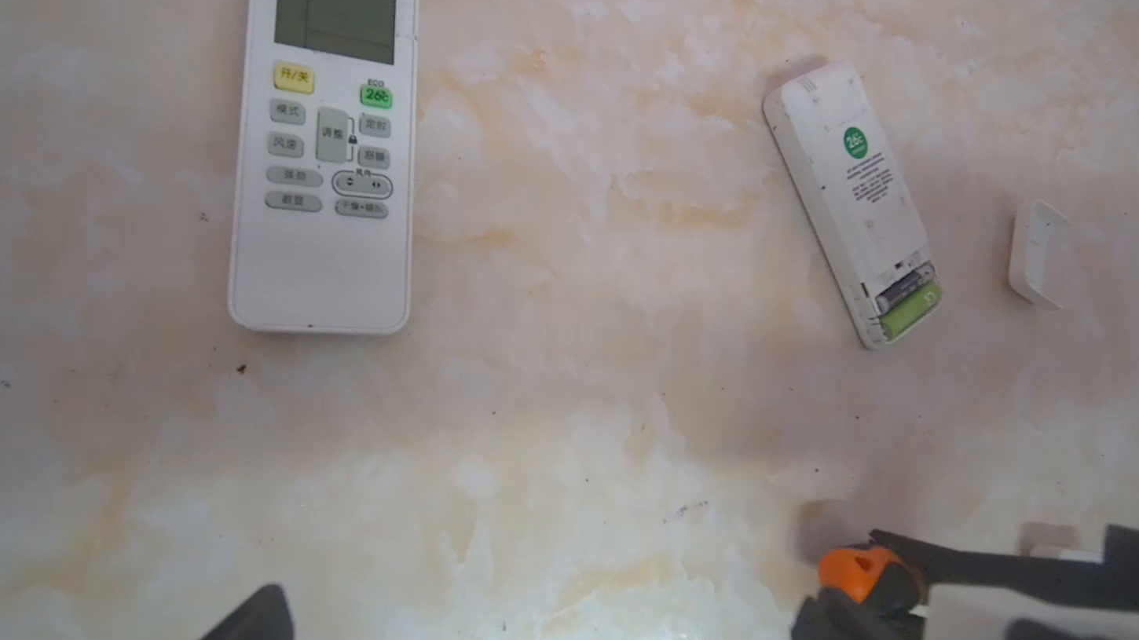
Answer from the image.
When adding a border on one side to centre the white remote control, which side gets the border, right or left?
Right
Relative to the white remote control, is steering to the right a move away from or toward it?
Toward
Reading the image from its top edge downward, does the bright green battery at pixel (913,311) come after the white remote control?
Yes
